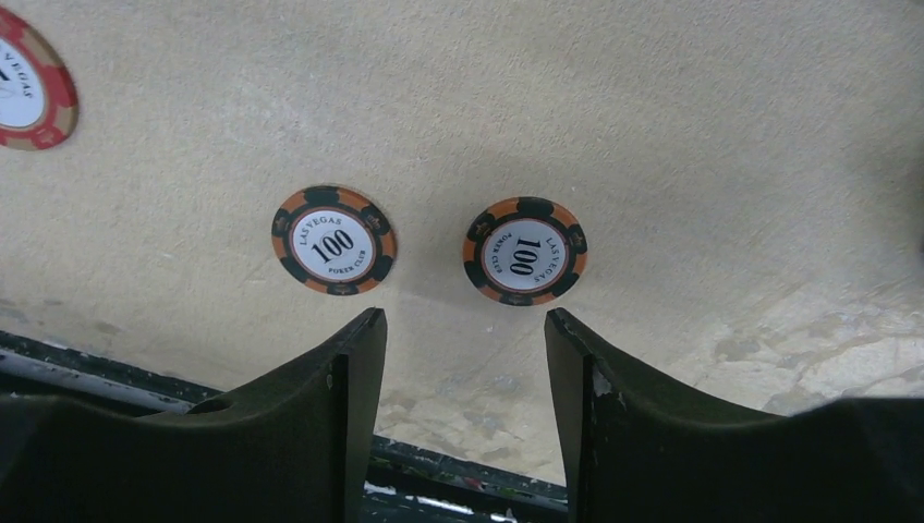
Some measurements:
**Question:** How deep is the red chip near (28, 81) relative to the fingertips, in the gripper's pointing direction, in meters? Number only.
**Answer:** 0.040

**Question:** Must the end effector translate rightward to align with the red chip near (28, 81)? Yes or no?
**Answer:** No.

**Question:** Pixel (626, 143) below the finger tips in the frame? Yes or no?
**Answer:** No.

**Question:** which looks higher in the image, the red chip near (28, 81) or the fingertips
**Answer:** The red chip near (28, 81).

